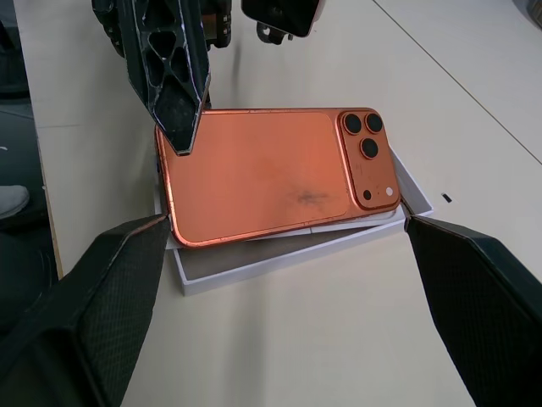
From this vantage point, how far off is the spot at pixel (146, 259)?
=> 8 cm.
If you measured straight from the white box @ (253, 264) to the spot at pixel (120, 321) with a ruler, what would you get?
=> 14 cm.
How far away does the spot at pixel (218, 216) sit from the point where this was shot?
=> 18 cm.
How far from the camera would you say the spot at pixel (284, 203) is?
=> 20 cm.
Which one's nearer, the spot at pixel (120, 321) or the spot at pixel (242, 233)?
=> The spot at pixel (120, 321).
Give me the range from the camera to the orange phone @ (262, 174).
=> 20 cm.
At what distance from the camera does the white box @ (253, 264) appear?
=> 21 cm.
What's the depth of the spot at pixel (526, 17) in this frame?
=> 52 cm.
